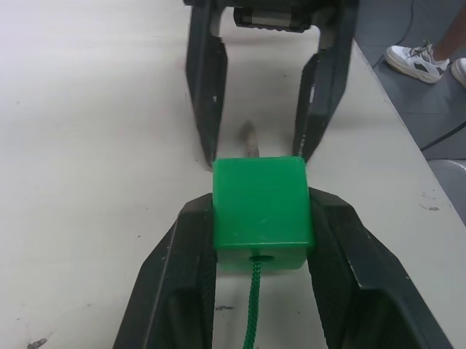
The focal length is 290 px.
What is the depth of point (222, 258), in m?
0.08
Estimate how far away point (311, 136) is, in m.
0.12
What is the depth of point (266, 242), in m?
0.08
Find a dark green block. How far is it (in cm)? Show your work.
Location: (262, 206)
Edges: (262, 157), (264, 267)
Apparent size = √((264 - 262)² + (267 - 157)²) = 110 px
True size ≈ 3.4 cm
Distance from the camera = focal length × true size / apparent size = 290 × 3.4 / 110 = 9.0 cm
